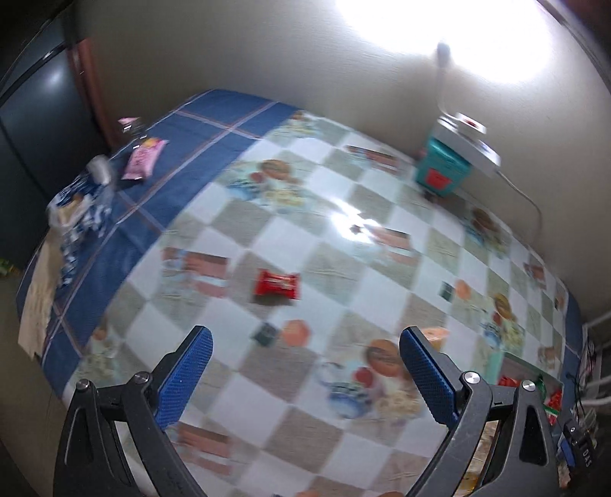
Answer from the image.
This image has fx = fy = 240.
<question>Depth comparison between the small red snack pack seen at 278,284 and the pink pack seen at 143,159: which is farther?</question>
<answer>pink pack</answer>
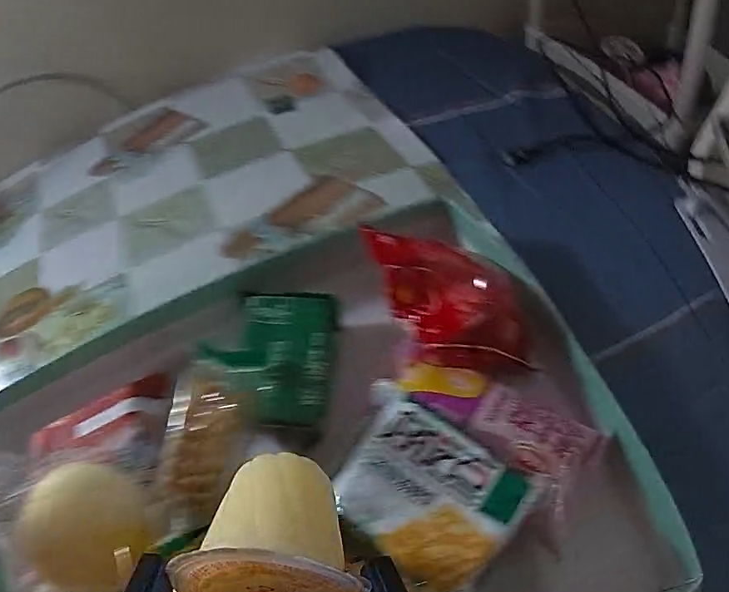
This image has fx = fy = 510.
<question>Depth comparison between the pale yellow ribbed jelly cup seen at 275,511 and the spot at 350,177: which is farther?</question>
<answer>spot at 350,177</answer>
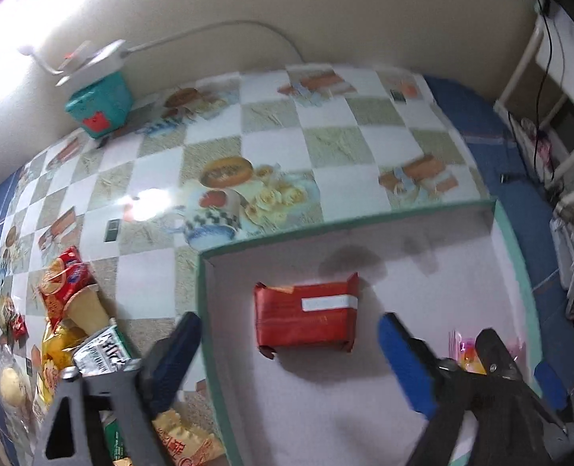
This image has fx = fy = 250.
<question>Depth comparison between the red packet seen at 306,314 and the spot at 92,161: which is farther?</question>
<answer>spot at 92,161</answer>
